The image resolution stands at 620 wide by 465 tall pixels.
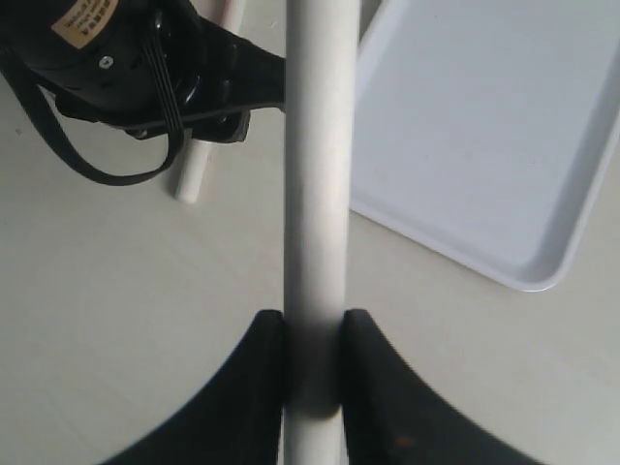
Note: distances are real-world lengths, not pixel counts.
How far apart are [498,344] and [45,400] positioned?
0.294m

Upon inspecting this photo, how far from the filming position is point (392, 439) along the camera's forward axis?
6.6 centimetres

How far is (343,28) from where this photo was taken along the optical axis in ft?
0.299

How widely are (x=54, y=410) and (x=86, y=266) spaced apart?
8.9 cm

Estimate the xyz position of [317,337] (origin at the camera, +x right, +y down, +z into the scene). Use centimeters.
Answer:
(0.2, 2.6, 10.1)

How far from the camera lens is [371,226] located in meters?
0.333

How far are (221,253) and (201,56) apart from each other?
149 millimetres

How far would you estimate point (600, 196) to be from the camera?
34.8cm

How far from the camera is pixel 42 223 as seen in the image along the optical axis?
32.0cm

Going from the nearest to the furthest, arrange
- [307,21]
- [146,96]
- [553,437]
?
1. [307,21]
2. [146,96]
3. [553,437]

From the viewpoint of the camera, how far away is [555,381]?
1.057ft

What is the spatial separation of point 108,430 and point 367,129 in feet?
0.855

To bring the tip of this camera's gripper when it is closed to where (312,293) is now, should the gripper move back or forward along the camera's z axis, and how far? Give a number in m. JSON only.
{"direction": "back", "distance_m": 0.020}

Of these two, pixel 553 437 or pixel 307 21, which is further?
pixel 553 437

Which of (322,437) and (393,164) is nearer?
(322,437)

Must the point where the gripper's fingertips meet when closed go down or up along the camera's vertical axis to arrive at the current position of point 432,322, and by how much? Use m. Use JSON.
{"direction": "down", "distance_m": 0.039}

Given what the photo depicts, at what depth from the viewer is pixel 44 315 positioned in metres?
0.309

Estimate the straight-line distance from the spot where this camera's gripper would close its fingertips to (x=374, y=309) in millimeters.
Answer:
209

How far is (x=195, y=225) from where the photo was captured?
12.84 inches

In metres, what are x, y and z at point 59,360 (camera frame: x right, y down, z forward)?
(-0.157, 0.093, 0.304)

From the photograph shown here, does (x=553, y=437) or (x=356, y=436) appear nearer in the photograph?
(x=356, y=436)

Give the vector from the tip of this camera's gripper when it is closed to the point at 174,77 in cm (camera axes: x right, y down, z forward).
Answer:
(-6.0, -9.3, 8.8)

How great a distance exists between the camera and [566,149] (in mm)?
350

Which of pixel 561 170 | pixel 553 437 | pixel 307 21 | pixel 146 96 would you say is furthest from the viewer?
pixel 561 170

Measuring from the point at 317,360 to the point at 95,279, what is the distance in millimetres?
256

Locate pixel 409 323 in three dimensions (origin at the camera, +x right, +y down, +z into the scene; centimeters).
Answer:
(6.8, 7.4, 32.2)

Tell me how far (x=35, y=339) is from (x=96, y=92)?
19.2 cm
